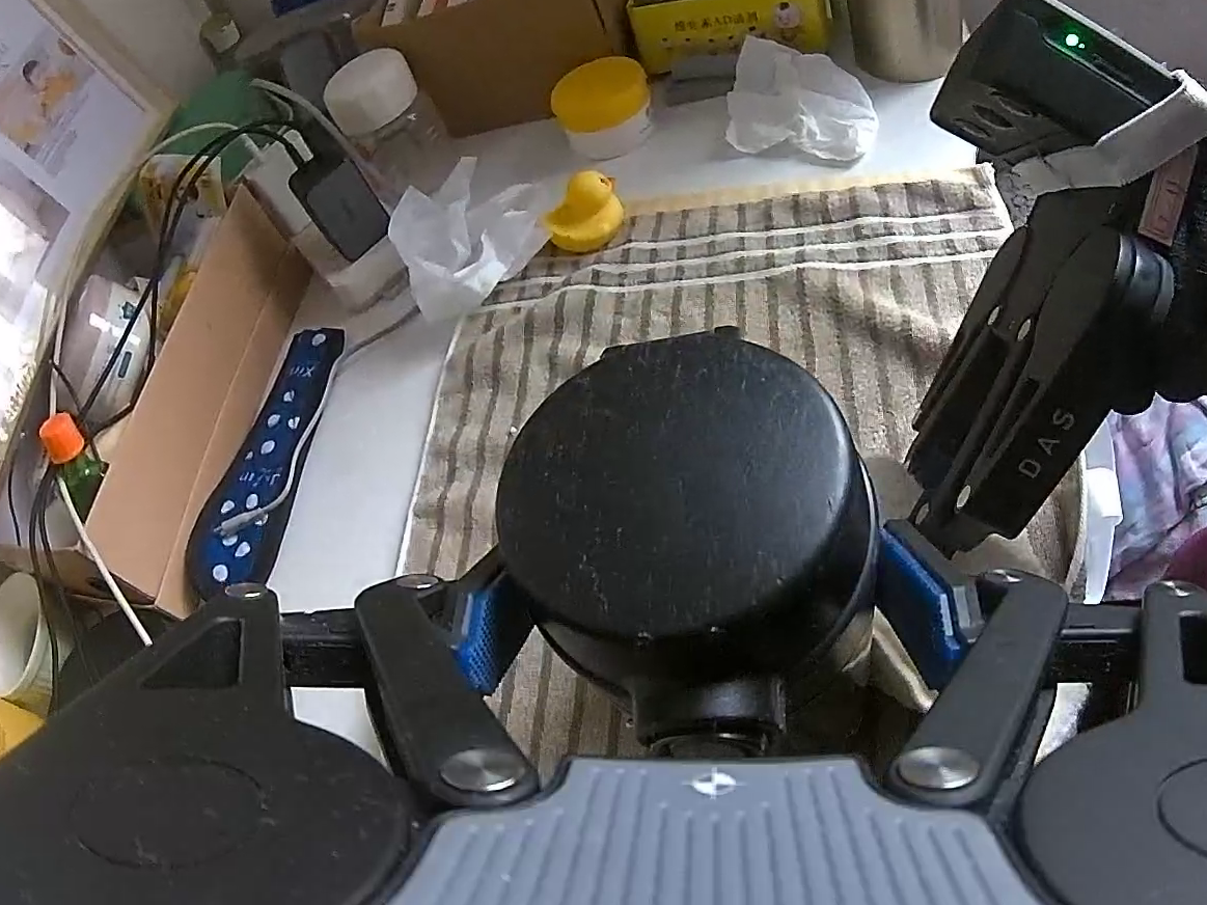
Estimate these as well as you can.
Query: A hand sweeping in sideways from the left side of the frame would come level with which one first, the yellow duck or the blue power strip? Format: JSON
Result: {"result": "the blue power strip"}
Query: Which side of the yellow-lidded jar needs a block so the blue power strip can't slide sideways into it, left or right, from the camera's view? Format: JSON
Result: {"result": "left"}
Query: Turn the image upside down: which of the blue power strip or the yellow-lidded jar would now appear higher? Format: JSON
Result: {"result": "the blue power strip"}
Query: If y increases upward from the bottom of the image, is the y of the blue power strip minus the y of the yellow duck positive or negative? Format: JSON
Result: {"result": "negative"}
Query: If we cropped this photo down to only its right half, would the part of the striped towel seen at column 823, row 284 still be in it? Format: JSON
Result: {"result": "yes"}
